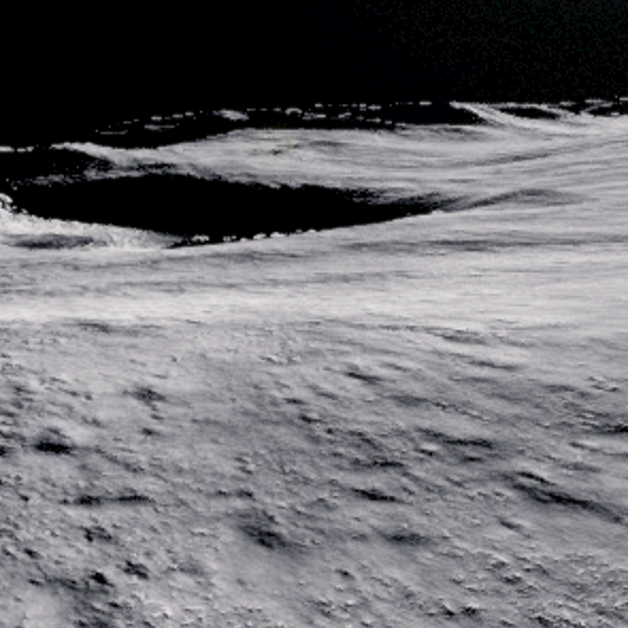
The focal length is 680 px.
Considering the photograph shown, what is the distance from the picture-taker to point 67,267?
5574 centimetres

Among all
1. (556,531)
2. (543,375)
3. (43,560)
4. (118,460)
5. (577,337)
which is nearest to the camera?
(43,560)

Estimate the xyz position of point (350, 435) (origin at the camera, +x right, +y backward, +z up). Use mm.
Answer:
(521, -12724, -2159)

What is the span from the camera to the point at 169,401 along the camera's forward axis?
14.5 meters

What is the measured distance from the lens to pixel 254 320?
23718mm

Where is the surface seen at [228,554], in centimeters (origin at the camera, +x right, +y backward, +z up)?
(-118, -903, -313)

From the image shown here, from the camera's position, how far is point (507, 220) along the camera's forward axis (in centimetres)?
6860

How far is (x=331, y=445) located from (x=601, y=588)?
185 inches

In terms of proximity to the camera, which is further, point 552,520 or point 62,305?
point 62,305

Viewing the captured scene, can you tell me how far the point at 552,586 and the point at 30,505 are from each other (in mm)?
7112

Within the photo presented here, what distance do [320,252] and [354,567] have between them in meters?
48.5

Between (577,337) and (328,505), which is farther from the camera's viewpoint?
(577,337)

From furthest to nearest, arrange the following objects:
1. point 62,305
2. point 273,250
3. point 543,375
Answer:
point 273,250
point 62,305
point 543,375

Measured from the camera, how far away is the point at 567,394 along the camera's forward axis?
48.1 feet

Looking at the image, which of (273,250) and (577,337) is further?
(273,250)

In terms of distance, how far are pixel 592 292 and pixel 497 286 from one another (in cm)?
578

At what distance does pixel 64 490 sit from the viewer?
10529 millimetres

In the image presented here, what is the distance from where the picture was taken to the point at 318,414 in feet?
45.0

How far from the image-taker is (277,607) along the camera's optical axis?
317 inches

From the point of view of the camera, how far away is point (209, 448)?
478 inches

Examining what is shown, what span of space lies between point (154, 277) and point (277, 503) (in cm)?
3917

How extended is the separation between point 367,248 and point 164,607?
50.4 metres

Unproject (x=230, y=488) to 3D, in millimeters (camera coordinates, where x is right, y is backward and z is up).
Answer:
(-1372, -10735, -2716)
